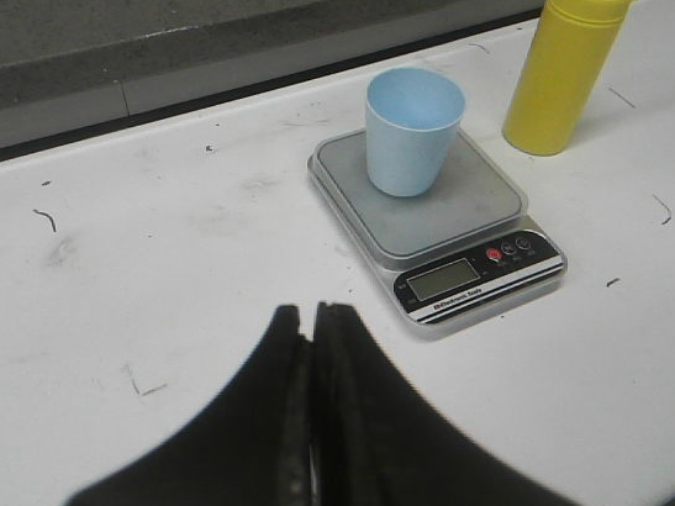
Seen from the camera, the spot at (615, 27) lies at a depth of 490 mm.
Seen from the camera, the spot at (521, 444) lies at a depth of 411 mm.
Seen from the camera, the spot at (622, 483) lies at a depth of 399 mm.
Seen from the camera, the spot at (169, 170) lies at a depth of 550 mm.
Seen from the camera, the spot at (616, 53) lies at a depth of 714 mm.
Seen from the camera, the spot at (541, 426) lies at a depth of 419 mm.
